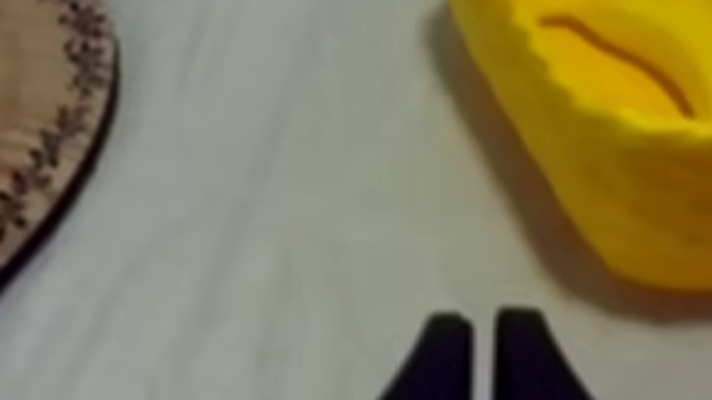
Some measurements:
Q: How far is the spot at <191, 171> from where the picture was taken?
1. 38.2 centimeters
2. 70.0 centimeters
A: 1
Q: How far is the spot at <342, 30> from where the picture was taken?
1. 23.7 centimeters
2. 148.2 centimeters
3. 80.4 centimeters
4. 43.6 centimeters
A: 4
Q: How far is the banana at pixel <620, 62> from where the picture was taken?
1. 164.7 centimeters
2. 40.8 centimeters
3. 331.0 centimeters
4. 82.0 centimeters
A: 2
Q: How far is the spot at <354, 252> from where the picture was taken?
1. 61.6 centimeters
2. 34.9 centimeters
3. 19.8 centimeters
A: 2
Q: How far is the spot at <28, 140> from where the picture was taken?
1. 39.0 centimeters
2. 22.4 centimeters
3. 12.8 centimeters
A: 1
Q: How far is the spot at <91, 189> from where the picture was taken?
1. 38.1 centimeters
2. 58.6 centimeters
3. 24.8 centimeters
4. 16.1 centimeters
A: 1
